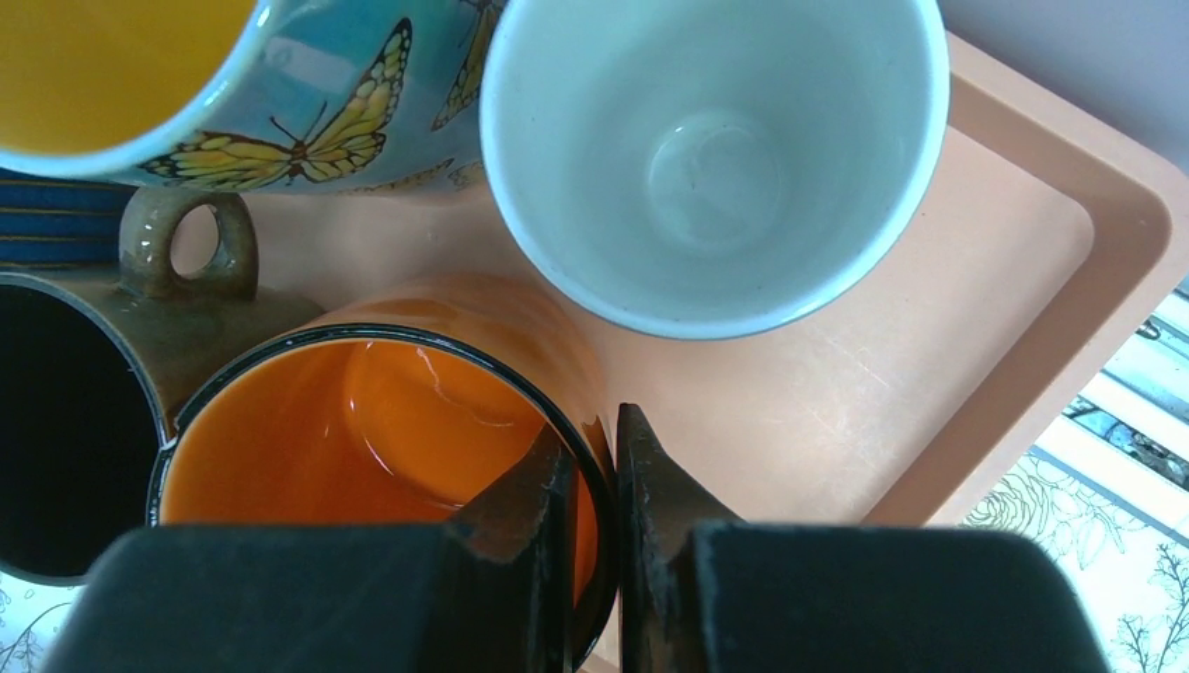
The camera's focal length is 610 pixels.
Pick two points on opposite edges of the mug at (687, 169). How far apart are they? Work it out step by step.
Real size ≈ 6.5 cm
Edges: (485, 169), (933, 169)
Size in pixels = 933 - 485 = 448 px
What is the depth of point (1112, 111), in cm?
14.6
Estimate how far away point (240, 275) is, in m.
0.15
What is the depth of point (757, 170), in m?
0.17
